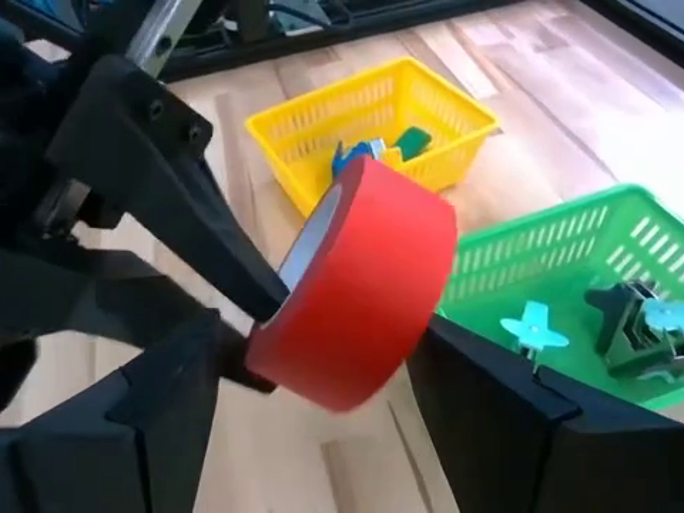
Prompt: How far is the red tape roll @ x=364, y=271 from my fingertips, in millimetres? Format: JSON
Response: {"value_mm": 24}

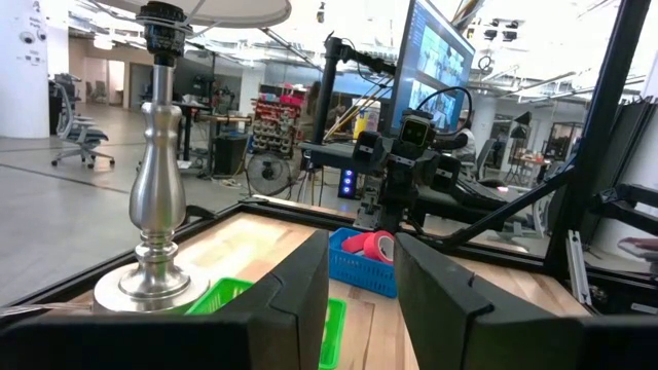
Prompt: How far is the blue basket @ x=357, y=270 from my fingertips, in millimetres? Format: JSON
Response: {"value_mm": 413}

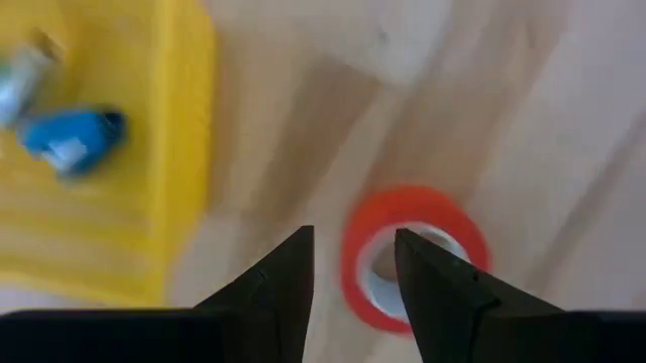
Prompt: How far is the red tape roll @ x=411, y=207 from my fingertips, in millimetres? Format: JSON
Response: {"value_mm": 39}

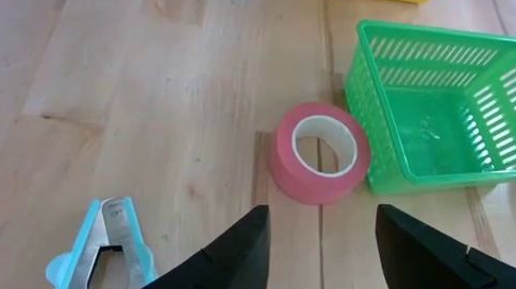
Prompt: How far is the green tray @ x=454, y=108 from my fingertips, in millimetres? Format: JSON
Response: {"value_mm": 235}

